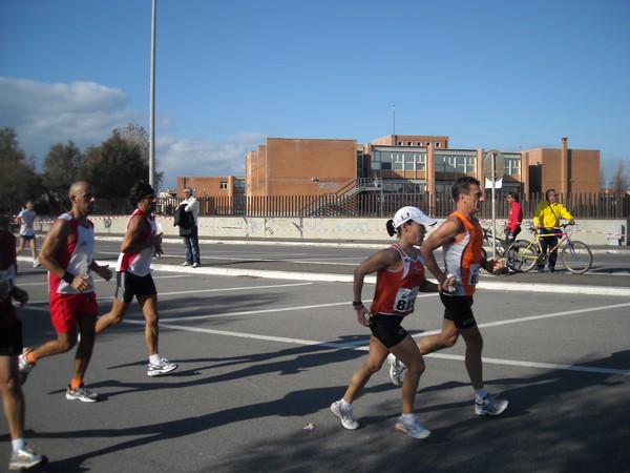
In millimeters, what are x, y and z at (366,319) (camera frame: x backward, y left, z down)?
(-4633, -389, 617)

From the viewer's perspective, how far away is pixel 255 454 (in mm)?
4348

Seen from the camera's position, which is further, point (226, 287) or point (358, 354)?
point (226, 287)

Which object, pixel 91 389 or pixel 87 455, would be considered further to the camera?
pixel 91 389

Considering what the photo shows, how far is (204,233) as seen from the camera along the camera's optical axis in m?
38.1

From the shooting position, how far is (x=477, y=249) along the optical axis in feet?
17.6

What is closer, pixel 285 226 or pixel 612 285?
pixel 612 285

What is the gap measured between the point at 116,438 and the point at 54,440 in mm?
453

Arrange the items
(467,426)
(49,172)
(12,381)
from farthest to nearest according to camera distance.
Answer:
1. (49,172)
2. (467,426)
3. (12,381)

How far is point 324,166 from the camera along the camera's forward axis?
237 feet

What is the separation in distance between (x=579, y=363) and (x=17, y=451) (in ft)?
18.3

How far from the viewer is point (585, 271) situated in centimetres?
1464

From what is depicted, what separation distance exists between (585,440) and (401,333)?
1.54m

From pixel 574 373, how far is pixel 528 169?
7705 cm

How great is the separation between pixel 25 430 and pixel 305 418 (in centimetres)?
220

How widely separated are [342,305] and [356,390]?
6.11 m

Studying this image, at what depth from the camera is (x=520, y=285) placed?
1259cm

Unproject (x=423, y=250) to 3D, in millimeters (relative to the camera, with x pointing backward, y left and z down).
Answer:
(-5258, -923, 120)

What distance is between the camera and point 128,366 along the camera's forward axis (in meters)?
6.80

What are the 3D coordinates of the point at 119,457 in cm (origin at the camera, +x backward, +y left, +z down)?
(-432, 136, 154)

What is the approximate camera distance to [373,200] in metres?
35.0

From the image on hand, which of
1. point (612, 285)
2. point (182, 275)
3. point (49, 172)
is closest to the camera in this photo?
point (612, 285)

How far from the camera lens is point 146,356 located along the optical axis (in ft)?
23.7
